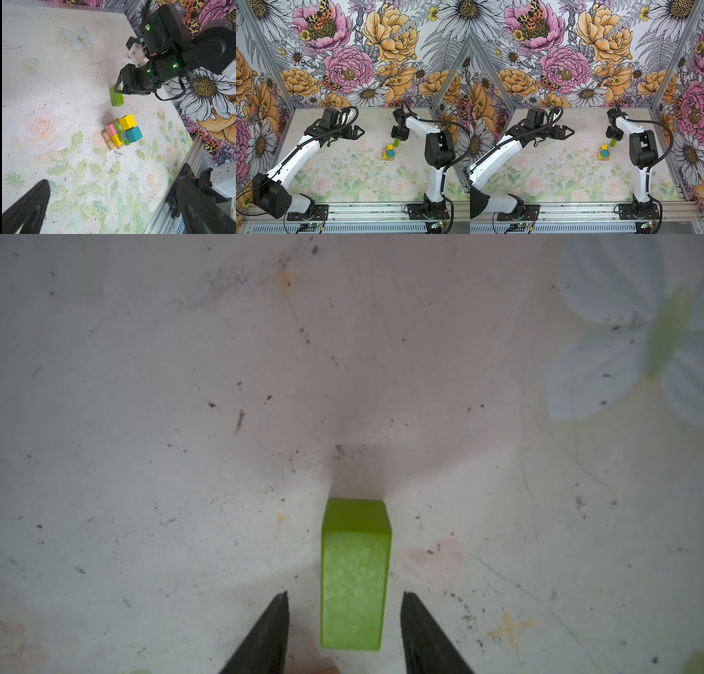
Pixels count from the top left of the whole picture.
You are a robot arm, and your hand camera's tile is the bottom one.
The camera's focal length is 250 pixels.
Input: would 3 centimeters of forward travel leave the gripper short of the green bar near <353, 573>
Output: no
